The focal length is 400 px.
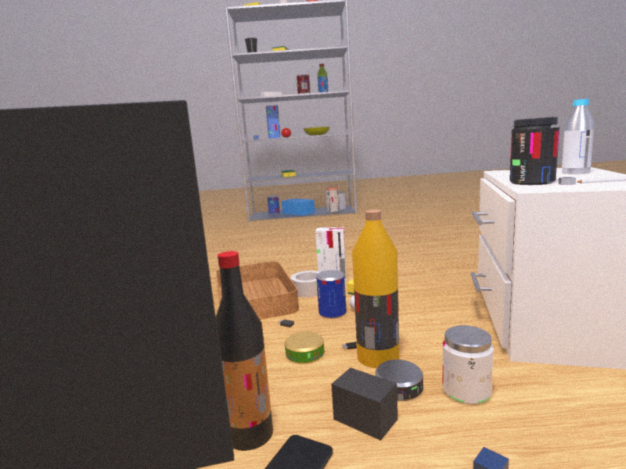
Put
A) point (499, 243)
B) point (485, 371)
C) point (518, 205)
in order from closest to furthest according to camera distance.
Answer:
point (485, 371)
point (518, 205)
point (499, 243)

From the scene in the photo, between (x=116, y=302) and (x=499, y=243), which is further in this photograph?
(x=499, y=243)

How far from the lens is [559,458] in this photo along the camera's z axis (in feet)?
1.837

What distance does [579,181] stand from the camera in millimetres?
780

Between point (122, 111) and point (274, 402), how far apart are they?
22.06 inches

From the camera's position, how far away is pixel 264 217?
247.0cm

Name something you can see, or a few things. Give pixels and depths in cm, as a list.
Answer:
- bottle (375, 293): 76.9 cm
- jar (534, 151): 78.6 cm
- can (331, 294): 102.3 cm

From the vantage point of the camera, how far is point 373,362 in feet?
2.641

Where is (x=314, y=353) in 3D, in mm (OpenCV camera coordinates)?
(2, 247, 837)

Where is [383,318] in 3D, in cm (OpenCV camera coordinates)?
(13.7, 16.2, 78.1)

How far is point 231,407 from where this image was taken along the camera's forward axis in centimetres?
60.0

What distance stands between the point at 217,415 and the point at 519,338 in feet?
2.006

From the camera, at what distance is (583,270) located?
0.726m

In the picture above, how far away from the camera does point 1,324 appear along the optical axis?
1.217ft

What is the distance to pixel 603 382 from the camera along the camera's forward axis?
0.714 metres

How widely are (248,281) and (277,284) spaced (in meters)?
0.110

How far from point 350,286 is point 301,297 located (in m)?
0.149

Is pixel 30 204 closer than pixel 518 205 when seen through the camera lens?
Yes
